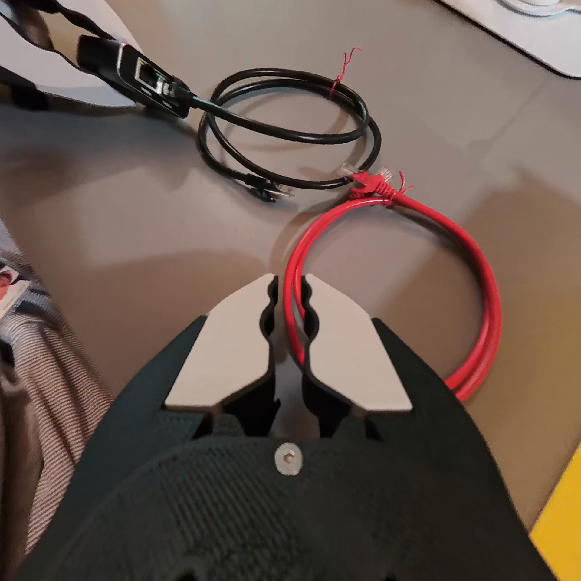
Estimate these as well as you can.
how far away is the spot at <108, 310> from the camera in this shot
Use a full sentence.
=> Measured from the camera, the spot at <108, 310> is 16.7 cm away.
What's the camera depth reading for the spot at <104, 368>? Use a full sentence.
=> The range from the camera to the spot at <104, 368> is 15.5 cm.
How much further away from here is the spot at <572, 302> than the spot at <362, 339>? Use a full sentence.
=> The depth offset of the spot at <572, 302> relative to the spot at <362, 339> is 9.1 cm.
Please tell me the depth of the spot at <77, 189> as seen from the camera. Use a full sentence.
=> From where the picture was taken, the spot at <77, 189> is about 19.4 cm away.
